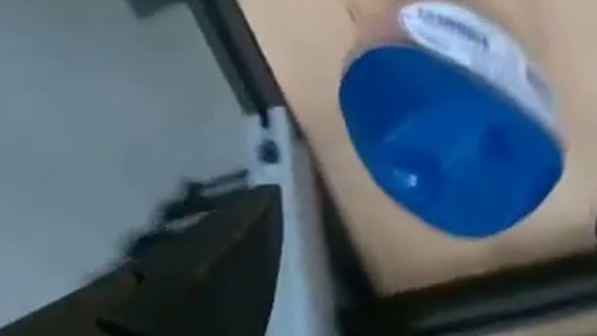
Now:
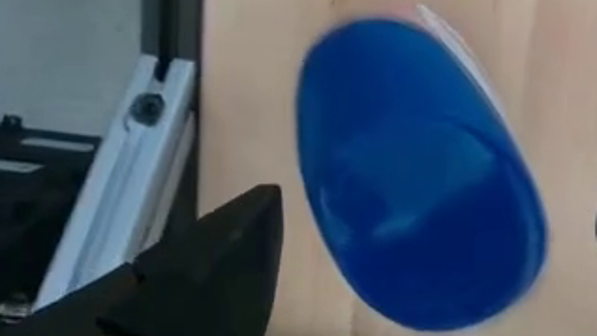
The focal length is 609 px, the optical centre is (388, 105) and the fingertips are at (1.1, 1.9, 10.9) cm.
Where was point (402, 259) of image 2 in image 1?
[453, 189]
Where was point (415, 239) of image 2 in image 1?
[457, 175]
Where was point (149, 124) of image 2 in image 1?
[275, 162]
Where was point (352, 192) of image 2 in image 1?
[400, 160]
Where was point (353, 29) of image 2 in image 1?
[365, 60]
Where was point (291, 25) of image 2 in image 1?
[333, 48]
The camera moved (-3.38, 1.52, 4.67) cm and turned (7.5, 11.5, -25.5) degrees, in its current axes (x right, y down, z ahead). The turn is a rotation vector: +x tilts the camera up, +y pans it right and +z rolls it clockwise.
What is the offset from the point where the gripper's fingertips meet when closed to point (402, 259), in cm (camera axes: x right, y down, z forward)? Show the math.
Match in image 1: (453, 189)
Lens distortion: small
With the camera's turn undone = (453, 189) rotated by (-7.5, -11.5, 25.5) degrees = (272, 264)
Shift in x = 272 − 402 = -130 px
Pixels from centre = 272 − 388 = -116 px
Depth = (focal length × move right − pixels from centre × move ahead) ÷ shift = (609 × (-3.38) − (-116) × 4.67) ÷ (-130) = (-2058.42 − (-541.72)) ÷ (-130) = -1516.7 ÷ (-130) = 11.7 cm
Right of the camera = (x − centre x) × depth ÷ focal length = (402 − 388) × 11.7 ÷ 609 = 0.3 cm
Down from the camera = (y − centre y) × depth ÷ focal length = (259 − 105) × 11.7 ÷ 609 = 3.0 cm
Offset = (right, down, depth) − fingertips = (0.3, 3.0, 11.7) − (1.1, 1.9, 10.9) = (-0.8, 1.1, 0.8) cm
Between the fingers? maybe
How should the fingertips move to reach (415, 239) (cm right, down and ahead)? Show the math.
Match in image 1: (457, 175)
Lens distortion: small
With the camera's turn undone = (457, 175) rotated by (-7.5, -11.5, 25.5) degrees = (282, 252)
Shift in x = 282 − 415 = -133 px
Pixels from centre = 282 − 388 = -106 px
Depth = (focal length × move right − pixels from centre × move ahead) ÷ shift = (609 × (-3.38) − (-106) × 4.67) ÷ (-133) = (-2058.42 − (-495.02)) ÷ (-133) = -1563.4 ÷ (-133) = 11.8 cm
Right of the camera = (x − centre x) × depth ÷ focal length = (415 − 388) × 11.8 ÷ 609 = 0.5 cm
Down from the camera = (y − centre y) × depth ÷ focal length = (239 − 105) × 11.8 ÷ 609 = 2.6 cm
Offset = (right, down, depth) − fingertips = (0.5, 2.6, 11.8) − (1.1, 1.9, 10.9) = (-0.6, 0.7, 0.9) cm
Between the fingers? yes
